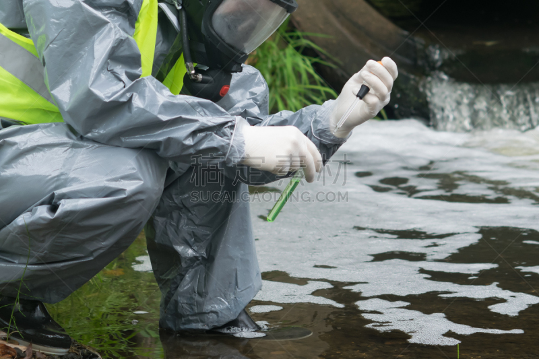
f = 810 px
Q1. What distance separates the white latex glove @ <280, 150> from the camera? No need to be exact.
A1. 1.4 m.

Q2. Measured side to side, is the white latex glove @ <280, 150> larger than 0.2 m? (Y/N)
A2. N.

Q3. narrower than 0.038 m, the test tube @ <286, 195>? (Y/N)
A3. Y.

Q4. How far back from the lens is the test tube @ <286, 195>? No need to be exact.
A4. 1.6 m.

